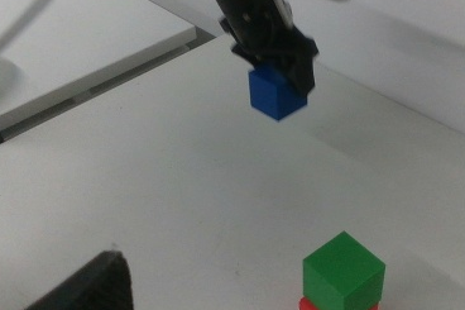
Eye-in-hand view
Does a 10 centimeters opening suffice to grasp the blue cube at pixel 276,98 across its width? Yes.
